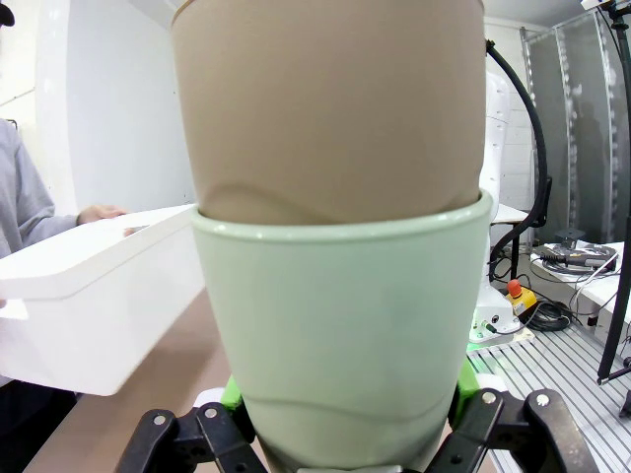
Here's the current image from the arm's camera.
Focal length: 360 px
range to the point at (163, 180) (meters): 2.9
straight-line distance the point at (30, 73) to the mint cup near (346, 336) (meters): 2.5
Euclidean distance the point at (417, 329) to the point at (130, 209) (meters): 2.6
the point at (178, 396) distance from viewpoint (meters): 0.5
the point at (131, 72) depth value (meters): 2.2
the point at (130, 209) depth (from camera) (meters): 2.3
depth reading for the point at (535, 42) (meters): 3.0
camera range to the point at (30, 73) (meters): 1.5
